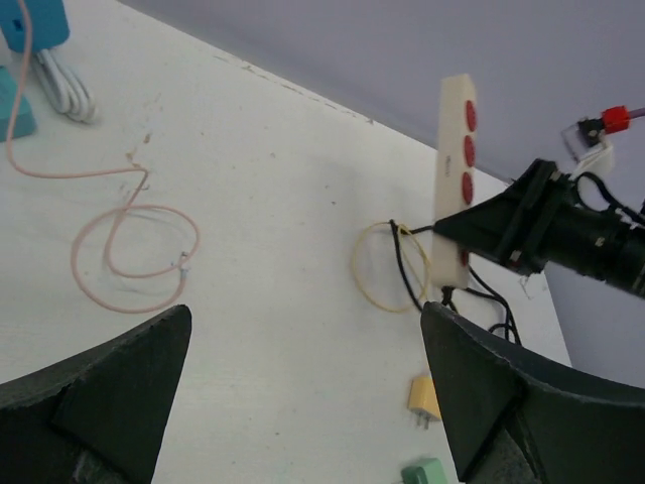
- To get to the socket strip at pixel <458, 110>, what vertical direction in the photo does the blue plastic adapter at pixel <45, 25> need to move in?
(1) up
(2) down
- 2
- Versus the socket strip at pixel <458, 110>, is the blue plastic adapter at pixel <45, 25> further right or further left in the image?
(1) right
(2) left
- 2
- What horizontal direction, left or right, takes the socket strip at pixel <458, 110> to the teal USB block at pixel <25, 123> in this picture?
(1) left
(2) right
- 1
